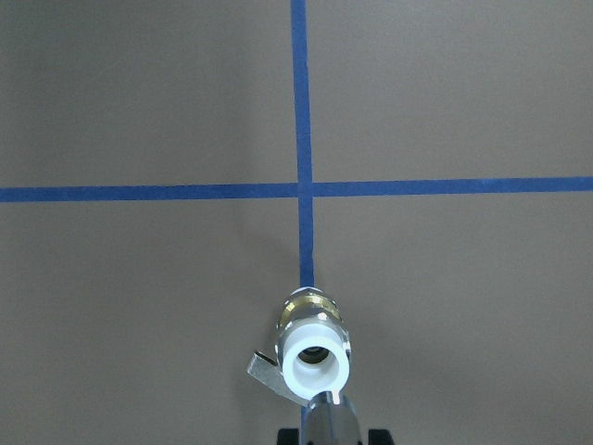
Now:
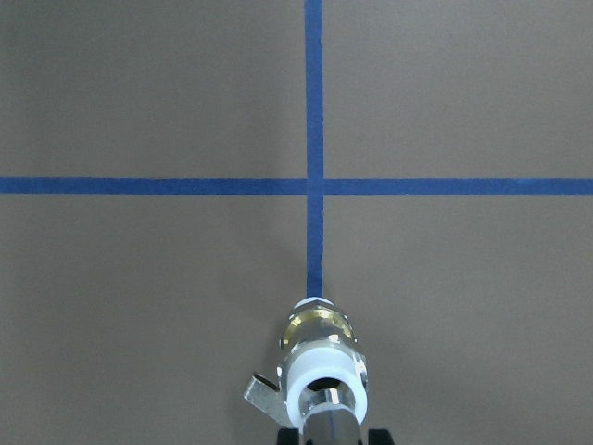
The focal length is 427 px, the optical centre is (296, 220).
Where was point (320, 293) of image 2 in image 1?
[311, 283]
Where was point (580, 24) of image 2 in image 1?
[532, 43]
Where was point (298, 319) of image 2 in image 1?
[292, 304]
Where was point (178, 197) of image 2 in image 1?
[185, 202]
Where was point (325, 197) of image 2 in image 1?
[314, 198]
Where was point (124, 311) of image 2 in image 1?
[140, 303]
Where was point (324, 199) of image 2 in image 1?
[314, 201]
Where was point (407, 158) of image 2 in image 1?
[384, 163]
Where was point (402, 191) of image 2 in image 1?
[381, 192]
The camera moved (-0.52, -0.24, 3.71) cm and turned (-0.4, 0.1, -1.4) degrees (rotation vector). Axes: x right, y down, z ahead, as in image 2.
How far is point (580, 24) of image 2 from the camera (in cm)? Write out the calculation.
Same point in image 1: (532, 43)
Lens distortion: small
Corrected for the turn = (532, 43) rotated by (0.4, -0.1, 1.4) degrees = (536, 46)
Shift in x = 536 - 580 = -44 px
Pixels from centre = 536 - 296 = 240 px
Depth = (focal length · move right - pixels from centre · move ahead) / shift = (427 · (-0.52) - 240 · 3.71) / (-44) = (-222.04 - 890.4) / (-44) = -1112.44 / (-44) = 25.3 cm
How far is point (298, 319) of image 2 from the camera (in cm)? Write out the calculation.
Same point in image 1: (292, 304)
Lens distortion: small
Corrected for the turn = (292, 304) rotated by (0.4, -0.1, 1.4) degrees = (289, 301)
Shift in y = 301 - 319 = -18 px
Pixels from centre = 301 - 220 = 81 px
Depth = (focal length · move down - pixels from centre · move ahead) / shift = (427 · (-0.24) - 81 · 3.71) / (-18) = (-102.48 - 300.51) / (-18) = -402.99 / (-18) = 22.4 cm
